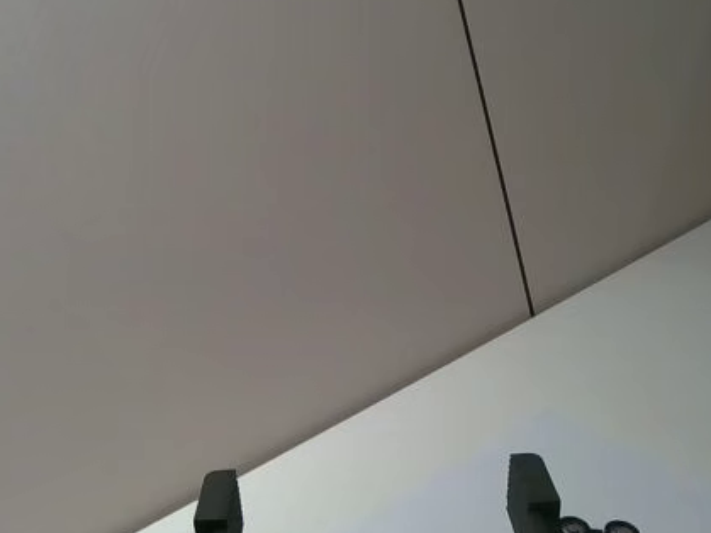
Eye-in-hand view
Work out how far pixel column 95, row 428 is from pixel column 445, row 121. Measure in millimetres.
350mm
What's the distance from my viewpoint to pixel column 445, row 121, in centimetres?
54.5cm
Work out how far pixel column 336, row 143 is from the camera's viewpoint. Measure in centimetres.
50.0cm
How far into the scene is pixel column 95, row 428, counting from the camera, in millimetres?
438mm
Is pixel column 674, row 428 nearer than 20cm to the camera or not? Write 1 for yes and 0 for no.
0
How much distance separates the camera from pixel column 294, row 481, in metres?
0.464m
